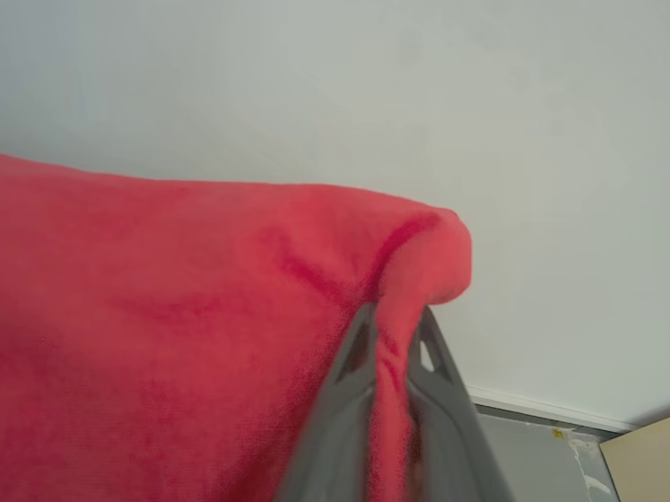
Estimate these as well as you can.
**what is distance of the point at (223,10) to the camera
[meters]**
0.273 m.

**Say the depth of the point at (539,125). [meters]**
0.313 m.

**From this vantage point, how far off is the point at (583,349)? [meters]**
0.515 m.

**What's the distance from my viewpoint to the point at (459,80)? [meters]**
0.295 m.

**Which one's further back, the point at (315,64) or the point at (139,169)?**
The point at (139,169).

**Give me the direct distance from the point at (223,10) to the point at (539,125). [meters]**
0.218 m.

